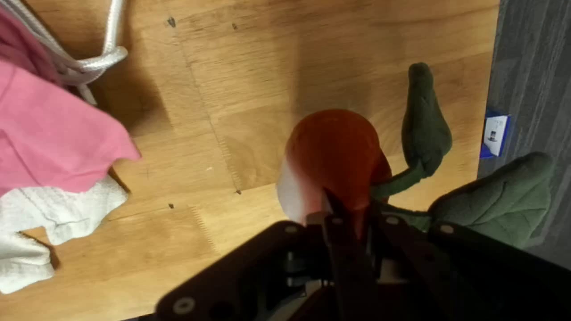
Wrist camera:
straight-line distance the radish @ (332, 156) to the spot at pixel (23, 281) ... 345 mm
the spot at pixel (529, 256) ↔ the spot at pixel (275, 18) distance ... 205 mm
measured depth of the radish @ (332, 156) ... 162 mm
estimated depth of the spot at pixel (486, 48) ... 264 mm
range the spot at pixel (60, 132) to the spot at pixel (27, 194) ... 109 mm
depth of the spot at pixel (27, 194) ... 270 mm
